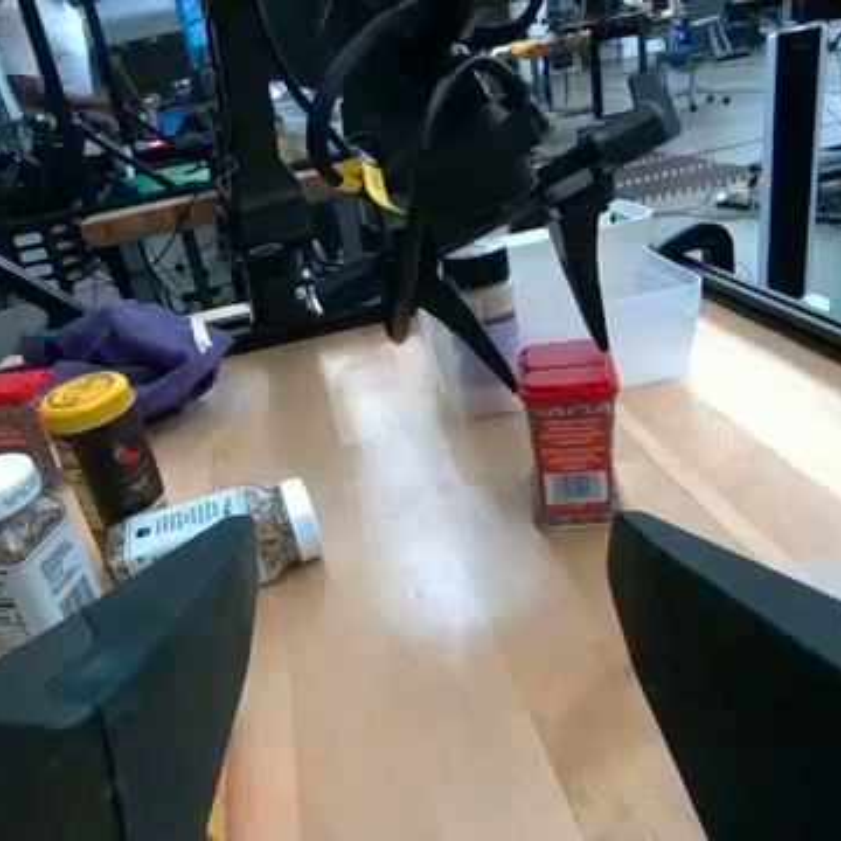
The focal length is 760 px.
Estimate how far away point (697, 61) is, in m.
4.527
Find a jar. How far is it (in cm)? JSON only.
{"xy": [17, 552], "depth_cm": 33.6}
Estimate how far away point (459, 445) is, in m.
0.509
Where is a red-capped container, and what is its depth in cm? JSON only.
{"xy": [566, 374], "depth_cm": 38.2}
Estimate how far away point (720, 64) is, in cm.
464.8
